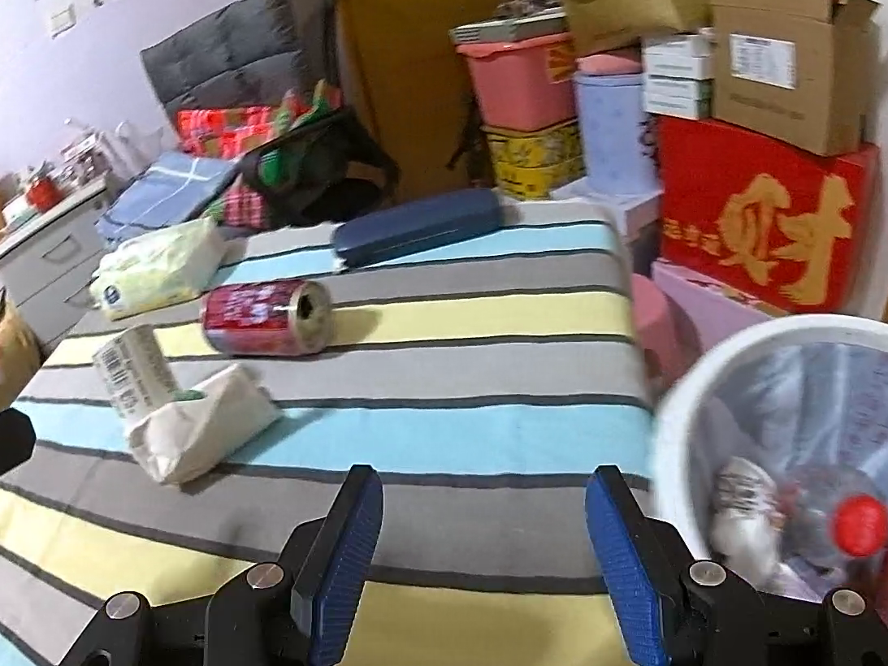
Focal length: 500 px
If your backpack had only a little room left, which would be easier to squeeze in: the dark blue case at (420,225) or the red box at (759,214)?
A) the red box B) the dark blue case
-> B
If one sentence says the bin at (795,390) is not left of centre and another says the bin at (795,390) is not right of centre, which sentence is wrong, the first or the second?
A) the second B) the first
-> A
